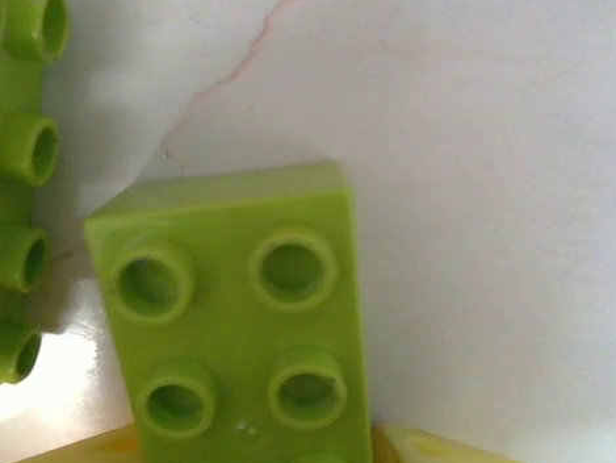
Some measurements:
Euclidean distance the lime green brick near (x=234, y=340) to the spot at pixel (x=325, y=33) - 0.04 m
camera range to the lime green brick near (x=234, y=340) - 0.06 m
the spot at pixel (x=145, y=26) z distance from camera - 0.07 m
depth to the spot at pixel (x=325, y=33) - 0.07 m
lens-to-spot at pixel (x=310, y=321) distance - 0.06 m
the spot at pixel (x=72, y=44) depth from viewpoint - 0.07 m
